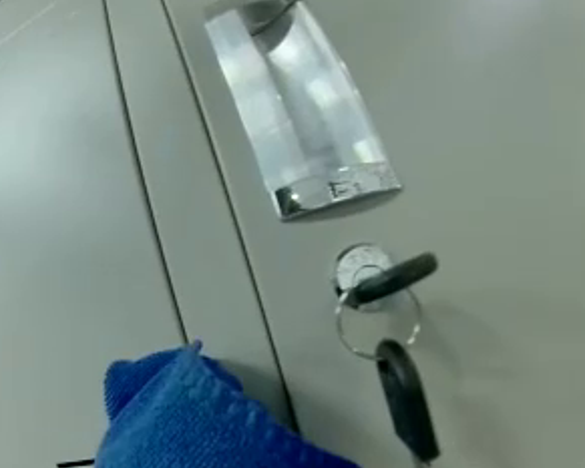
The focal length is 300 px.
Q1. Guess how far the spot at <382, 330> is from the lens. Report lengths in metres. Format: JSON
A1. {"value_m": 0.103}

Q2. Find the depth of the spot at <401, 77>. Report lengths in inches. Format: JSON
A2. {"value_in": 5.1}

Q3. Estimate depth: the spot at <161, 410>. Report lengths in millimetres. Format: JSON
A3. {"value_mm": 72}

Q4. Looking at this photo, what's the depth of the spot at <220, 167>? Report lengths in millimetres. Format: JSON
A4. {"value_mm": 120}

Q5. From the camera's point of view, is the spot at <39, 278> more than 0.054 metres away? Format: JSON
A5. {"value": true}

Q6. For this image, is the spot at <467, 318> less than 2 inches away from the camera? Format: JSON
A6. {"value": false}

